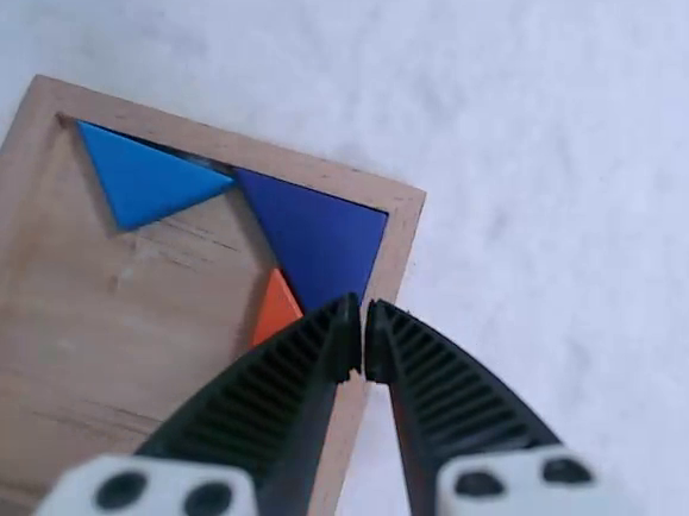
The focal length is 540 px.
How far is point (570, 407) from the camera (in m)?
0.163
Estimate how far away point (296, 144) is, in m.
0.167
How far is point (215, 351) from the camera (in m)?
0.156
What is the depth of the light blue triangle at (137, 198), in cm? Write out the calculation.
Physical span ≈ 2.5 cm
Opposite edges: (125, 230), (156, 150)
Span in the image = √((156 - 125)² + (230 - 150)²) = 86 px
Distance from the camera = focal length · physical span / span in the image = 540 · 2.5 / 86 = 15.7 cm
